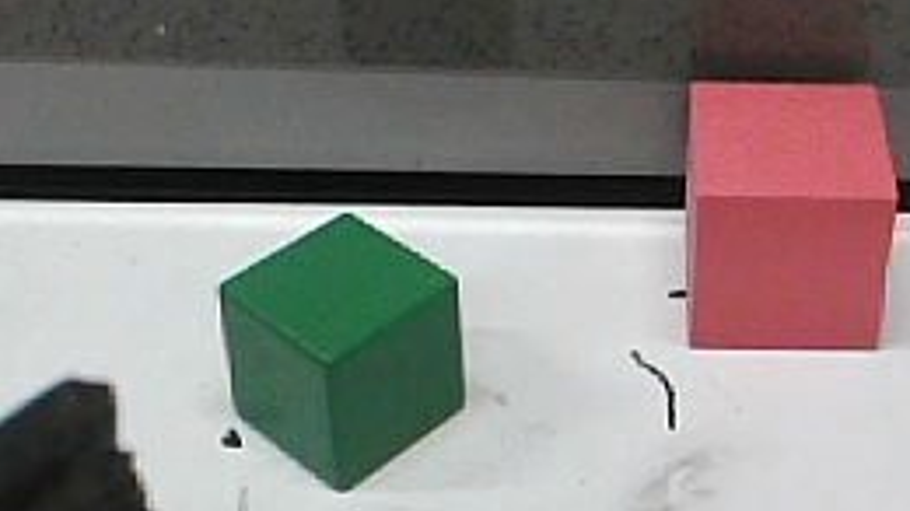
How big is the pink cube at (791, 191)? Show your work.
Actual size ≈ 8.2 cm
Opposite edges: (791, 85), (791, 348)
Size in pixels = 348 - 85 = 263 px
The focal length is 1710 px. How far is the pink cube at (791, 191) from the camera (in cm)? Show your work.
Depth = focal length × actual size / size in pixels = 1710 × 8.2 / 263 = 53.3 cm
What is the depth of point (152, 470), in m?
0.483
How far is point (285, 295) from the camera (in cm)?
47.0
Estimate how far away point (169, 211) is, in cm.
57.9
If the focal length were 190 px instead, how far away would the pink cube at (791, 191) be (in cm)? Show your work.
Depth = focal length × actual size / size in pixels = 190 × 8.2 / 263 = 5.9 cm
